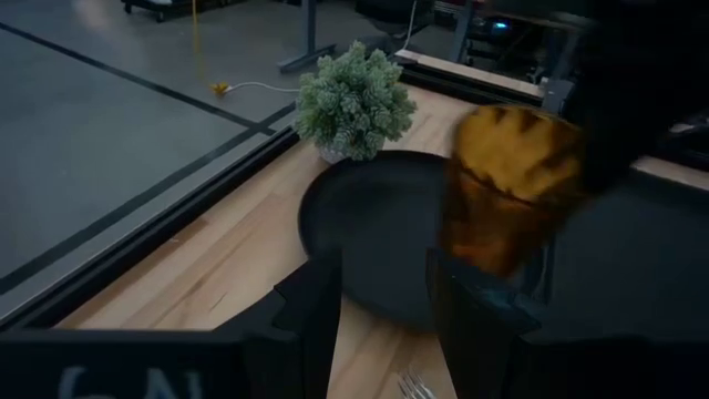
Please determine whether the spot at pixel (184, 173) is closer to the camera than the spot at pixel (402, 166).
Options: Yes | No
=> No
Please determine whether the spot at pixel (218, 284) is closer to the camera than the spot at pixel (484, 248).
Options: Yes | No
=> No
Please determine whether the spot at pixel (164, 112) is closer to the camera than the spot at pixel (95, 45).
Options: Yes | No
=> Yes
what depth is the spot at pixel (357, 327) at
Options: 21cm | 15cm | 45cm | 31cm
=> 31cm
